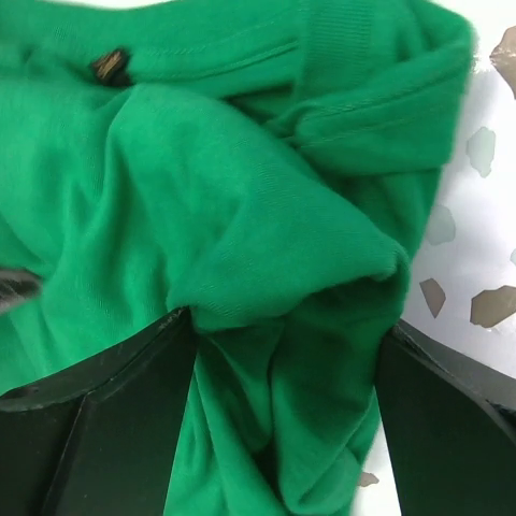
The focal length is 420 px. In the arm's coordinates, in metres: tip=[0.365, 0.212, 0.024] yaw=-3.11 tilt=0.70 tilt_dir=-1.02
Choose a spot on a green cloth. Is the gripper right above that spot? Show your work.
Green cloth: pixel (152, 199)
Spot straight below the gripper: (279, 315)
Gap right in the image ≈ -0.037 m
Gap up in the image ≈ 0.041 m
Image right, in the arm's axes = (cos(yaw), sin(yaw)) = (cos(-3.11), sin(-3.11)) = (-1.000, -0.032)
Image up, in the arm's axes = (-sin(yaw), cos(yaw)) = (0.032, -1.000)
Move = gap right × image right + gap up × image up = -0.037 × (-1.000, -0.032) + 0.041 × (0.032, -1.000) = (0.038, -0.040) m
Goal = tip + move = (0.365, 0.212) + (0.038, -0.040) = (0.403, 0.172) m
Distance to move = √(0.038² + (-0.040)²) = 0.055 m
Lined up (within 0.02 m)? 0.055 ≥ 0.02, so no
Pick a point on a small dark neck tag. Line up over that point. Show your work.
Small dark neck tag: pixel (109, 69)
Spot straight below the gripper: (279, 315)
Gap right in the image ≈ -0.065 m
Gap up in the image ≈ 0.084 m
Image right, in the arm's axes = (cos(yaw), sin(yaw)) = (cos(-3.11), sin(-3.11)) = (-1.000, -0.032)
Image up, in the arm's axes = (-sin(yaw), cos(yaw)) = (0.032, -1.000)
Move = gap right × image right + gap up × image up = -0.065 × (-1.000, -0.032) + 0.084 × (0.032, -1.000) = (0.068, -0.082) m
Goal = tip + move = (0.365, 0.212) + (0.068, -0.082) = (0.433, 0.130) m
Distance to move = √(0.068² + (-0.082)²) = 0.107 m
Lined up before moving (within 0.02 m)? 0.107 ≥ 0.02, so no
